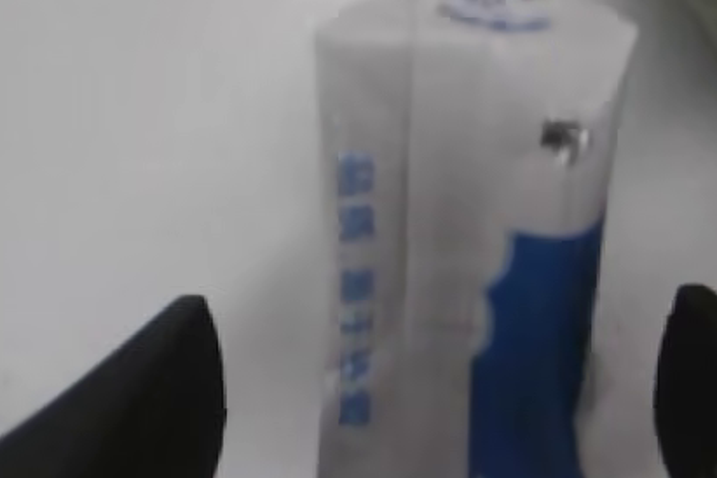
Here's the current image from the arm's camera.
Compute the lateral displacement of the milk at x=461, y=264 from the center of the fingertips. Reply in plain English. Probably 0.2 cm to the right.
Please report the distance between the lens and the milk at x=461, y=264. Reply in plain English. I'd say 10.7 cm.
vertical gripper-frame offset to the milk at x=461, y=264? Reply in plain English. Shift 1.9 cm up to line up.
